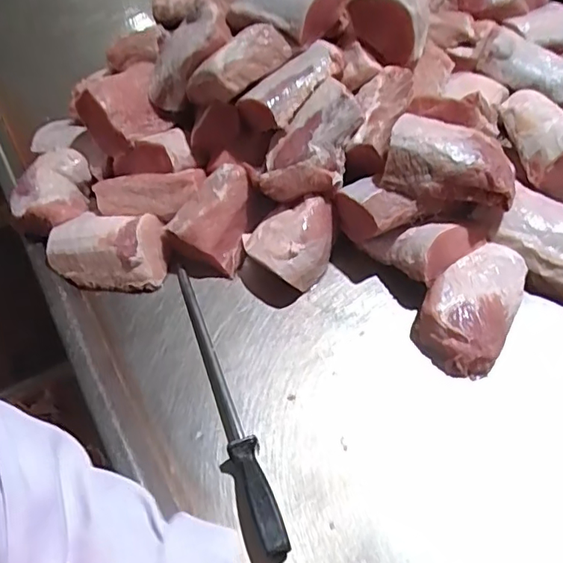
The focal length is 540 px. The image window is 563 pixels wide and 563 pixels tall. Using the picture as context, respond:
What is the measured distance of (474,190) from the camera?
69.2 centimetres

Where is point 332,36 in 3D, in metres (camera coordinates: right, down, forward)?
(0.086, -0.410, 0.905)

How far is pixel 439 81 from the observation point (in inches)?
37.97

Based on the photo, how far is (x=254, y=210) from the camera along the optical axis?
0.791 meters

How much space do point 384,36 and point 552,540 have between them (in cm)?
74.2

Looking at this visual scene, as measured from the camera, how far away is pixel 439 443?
0.623 meters

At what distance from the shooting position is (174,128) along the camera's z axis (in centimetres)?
87.9

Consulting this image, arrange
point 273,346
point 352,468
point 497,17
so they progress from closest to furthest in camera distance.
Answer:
1. point 352,468
2. point 273,346
3. point 497,17

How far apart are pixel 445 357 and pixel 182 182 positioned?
1.437ft

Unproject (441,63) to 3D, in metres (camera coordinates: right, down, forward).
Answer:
(0.287, -0.391, 0.969)

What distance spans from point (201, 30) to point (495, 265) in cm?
61.1

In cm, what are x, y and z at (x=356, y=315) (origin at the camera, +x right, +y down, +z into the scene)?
(10.1, 4.6, 73.1)

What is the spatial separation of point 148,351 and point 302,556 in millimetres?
314

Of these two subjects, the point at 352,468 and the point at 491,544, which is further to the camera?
the point at 352,468

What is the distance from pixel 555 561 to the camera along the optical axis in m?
0.532

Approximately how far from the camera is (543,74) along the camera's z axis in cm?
97.4

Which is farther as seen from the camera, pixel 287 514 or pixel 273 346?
pixel 273 346

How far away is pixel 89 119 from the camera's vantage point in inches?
34.12

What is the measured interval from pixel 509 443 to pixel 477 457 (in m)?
0.043

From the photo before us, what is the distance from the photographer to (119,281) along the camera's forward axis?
761 millimetres

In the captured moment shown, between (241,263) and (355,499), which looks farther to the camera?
(241,263)

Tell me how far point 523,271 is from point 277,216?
1.106ft

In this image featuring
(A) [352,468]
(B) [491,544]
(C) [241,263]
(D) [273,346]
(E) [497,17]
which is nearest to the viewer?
(B) [491,544]
